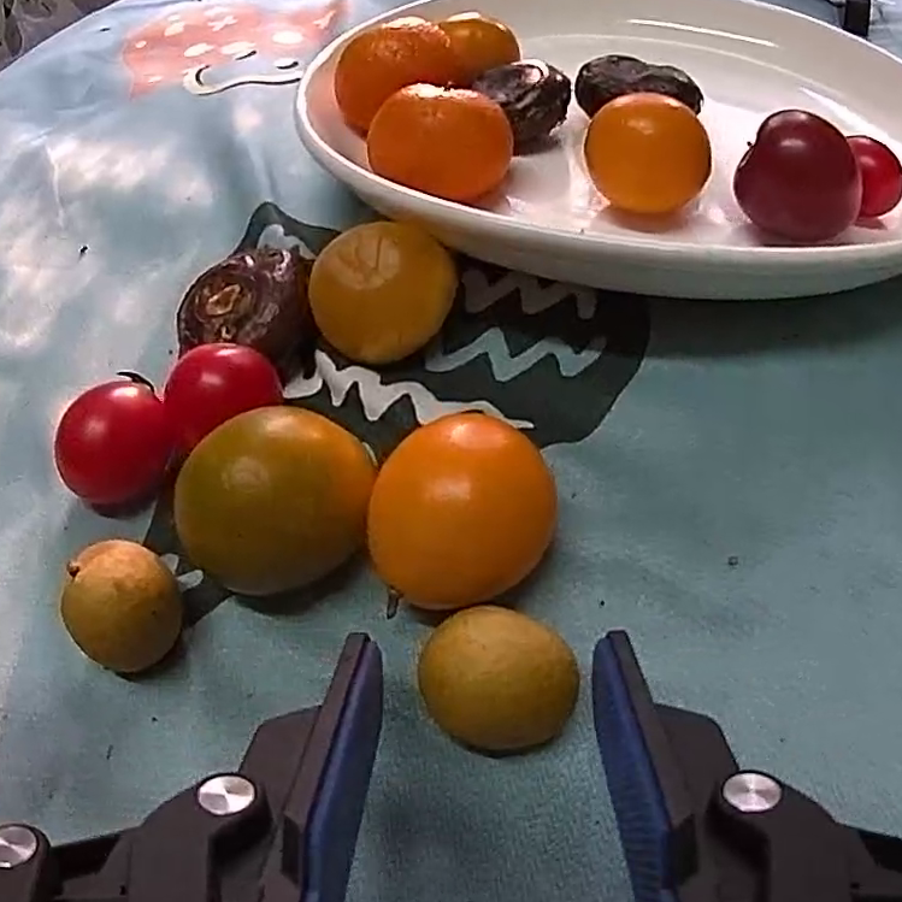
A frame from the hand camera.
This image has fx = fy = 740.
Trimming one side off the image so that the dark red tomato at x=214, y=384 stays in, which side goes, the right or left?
right
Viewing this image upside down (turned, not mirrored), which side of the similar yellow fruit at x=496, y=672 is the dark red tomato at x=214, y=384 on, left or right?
right
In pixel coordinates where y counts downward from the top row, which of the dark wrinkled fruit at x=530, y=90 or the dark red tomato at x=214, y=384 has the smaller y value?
the dark wrinkled fruit
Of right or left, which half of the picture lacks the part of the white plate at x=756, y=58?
left
